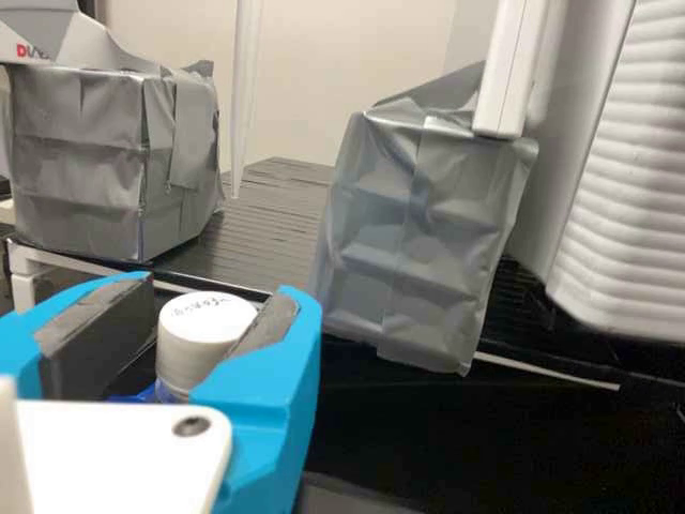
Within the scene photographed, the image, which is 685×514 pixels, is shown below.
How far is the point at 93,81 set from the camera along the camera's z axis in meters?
0.267

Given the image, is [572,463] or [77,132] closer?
[77,132]

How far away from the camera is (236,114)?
0.228 metres

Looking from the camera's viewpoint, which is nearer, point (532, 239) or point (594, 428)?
point (532, 239)

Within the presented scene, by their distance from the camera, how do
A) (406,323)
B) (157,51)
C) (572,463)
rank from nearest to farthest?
(406,323) < (572,463) < (157,51)

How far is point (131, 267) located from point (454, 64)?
1.189 ft

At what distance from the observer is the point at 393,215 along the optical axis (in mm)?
226

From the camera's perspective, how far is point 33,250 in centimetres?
31.5

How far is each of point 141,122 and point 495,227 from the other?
0.663 ft

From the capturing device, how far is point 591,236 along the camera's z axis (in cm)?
20.3

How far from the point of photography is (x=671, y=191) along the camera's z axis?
18.2 cm

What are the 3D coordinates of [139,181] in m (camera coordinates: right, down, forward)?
(-0.120, -0.045, 0.278)

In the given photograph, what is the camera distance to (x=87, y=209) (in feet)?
0.947

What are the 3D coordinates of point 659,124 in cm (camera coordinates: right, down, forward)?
(11.9, -5.0, 17.7)

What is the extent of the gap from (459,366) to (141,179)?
21.2 centimetres

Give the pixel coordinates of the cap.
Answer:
[203,333]

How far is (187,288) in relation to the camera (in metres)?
0.302

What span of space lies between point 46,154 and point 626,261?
31.4cm
